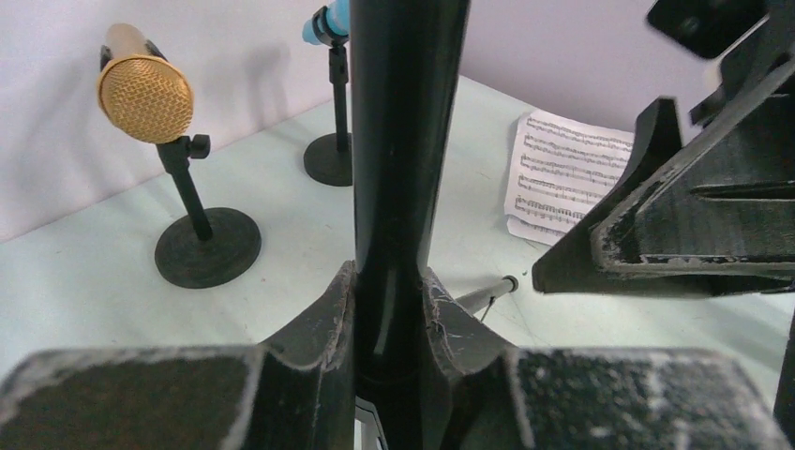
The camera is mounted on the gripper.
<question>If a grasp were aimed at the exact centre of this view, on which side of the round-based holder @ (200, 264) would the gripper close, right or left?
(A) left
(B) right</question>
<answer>(B)</answer>
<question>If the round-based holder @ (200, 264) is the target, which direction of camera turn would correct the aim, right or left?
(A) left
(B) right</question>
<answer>(A)</answer>
